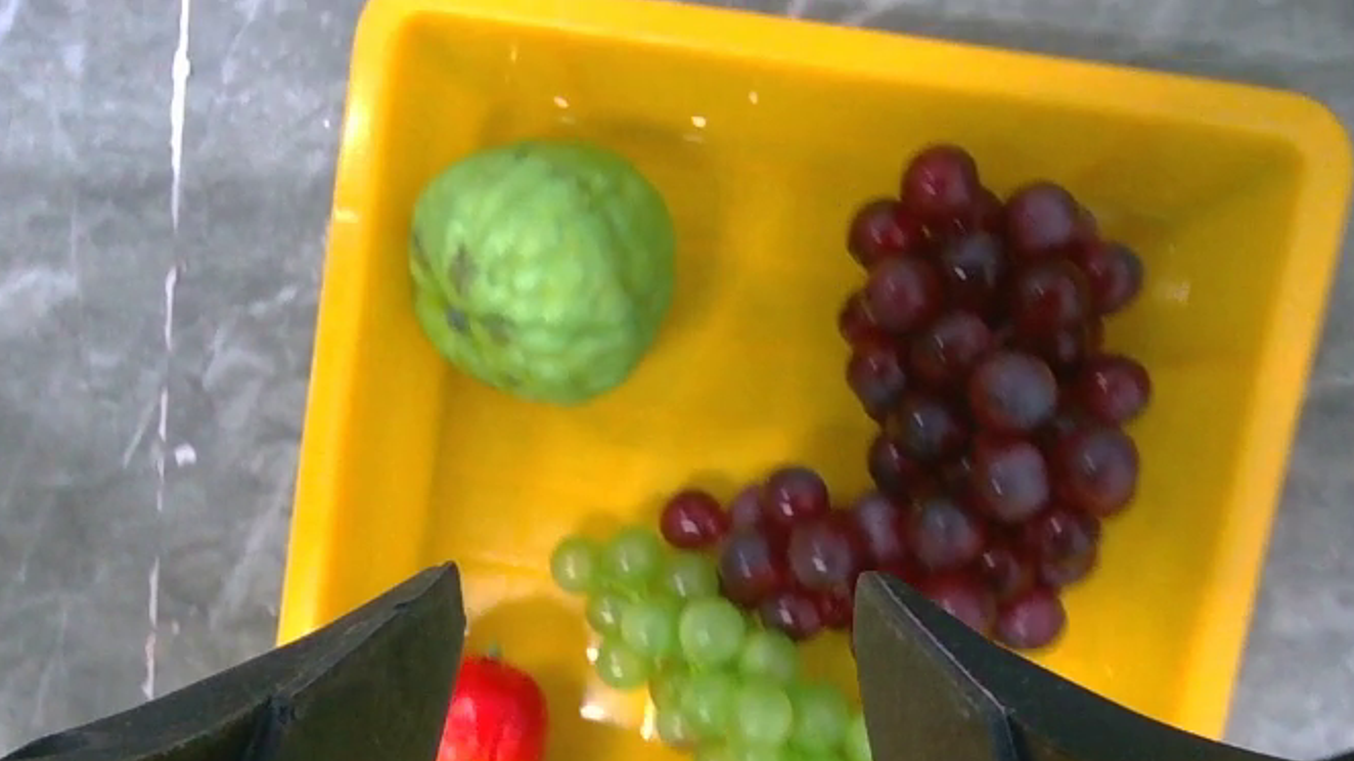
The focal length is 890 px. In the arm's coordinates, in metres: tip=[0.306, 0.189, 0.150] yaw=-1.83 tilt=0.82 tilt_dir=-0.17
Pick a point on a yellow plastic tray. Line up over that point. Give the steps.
Yellow plastic tray: pixel (330, 404)
Spot straight below the gripper: (718, 520)
Gap right in the picture ≈ -0.097 m
Gap up in the picture ≈ 0.034 m
Picture right, in the arm's axes = (cos(yaw), sin(yaw)) = (cos(-1.83), sin(-1.83)) = (-0.256, -0.967)
Picture up, in the arm's axes = (-sin(yaw), cos(yaw)) = (0.967, -0.256)
Move = gap right · picture right + gap up · picture up = -0.097 · (-0.256, -0.967) + 0.034 · (0.967, -0.256) = (0.058, 0.085) m
Goal = tip + move = (0.306, 0.189) + (0.058, 0.085) = (0.364, 0.274) m
Distance to move = √(0.058² + 0.085²) = 0.103 m
Lined up before moving (within 0.02 m)? 0.103 ≥ 0.02, so no
